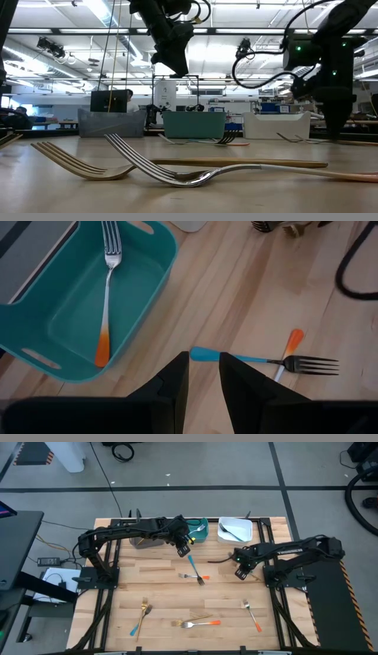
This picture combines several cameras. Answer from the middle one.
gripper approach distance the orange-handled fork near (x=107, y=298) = 18 cm.
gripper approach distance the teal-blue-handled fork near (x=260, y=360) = 15 cm.
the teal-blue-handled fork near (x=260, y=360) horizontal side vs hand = Right.
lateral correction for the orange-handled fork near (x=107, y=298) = Left.
